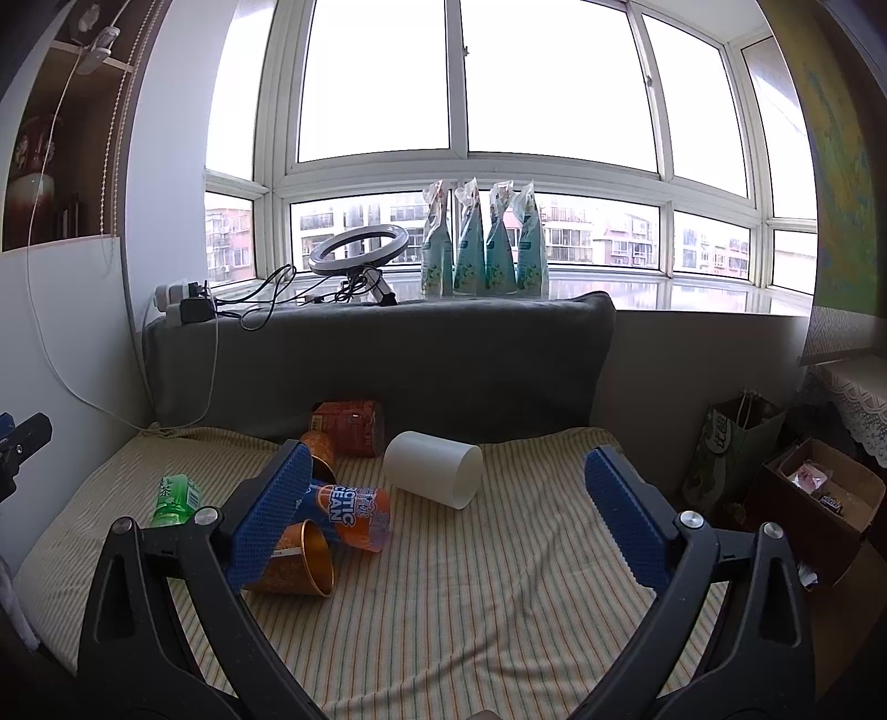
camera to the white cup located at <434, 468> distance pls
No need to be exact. 0.34 m
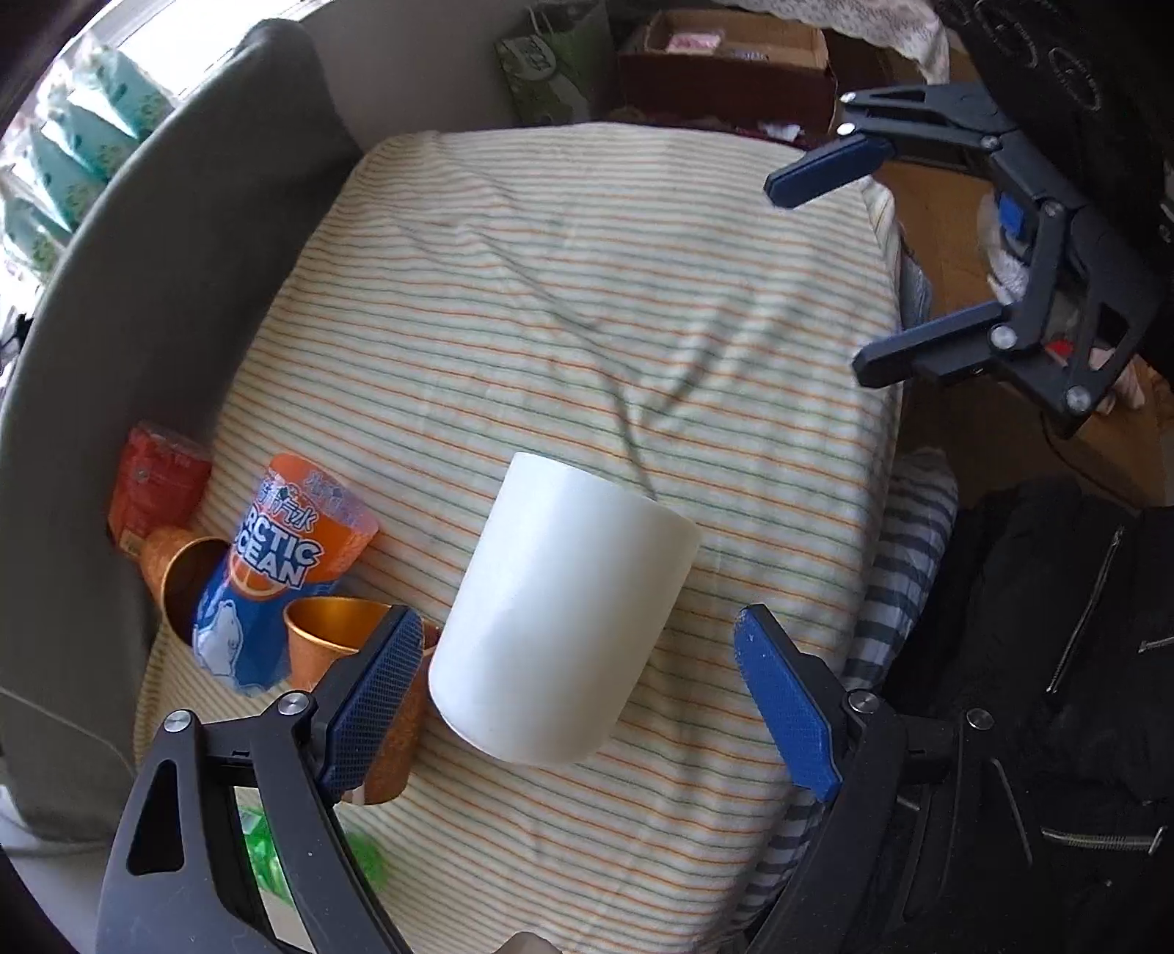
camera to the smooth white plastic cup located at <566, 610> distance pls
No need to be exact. 0.12 m
